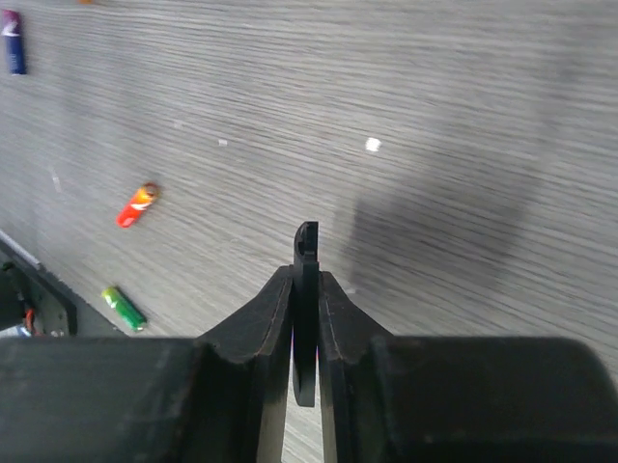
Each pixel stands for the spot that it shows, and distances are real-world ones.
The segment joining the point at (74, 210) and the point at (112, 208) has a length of 5.9 cm.
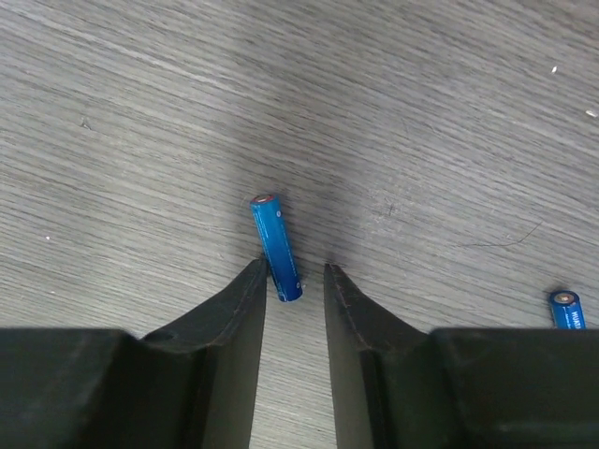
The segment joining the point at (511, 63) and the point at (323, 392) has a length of 15.6 cm.
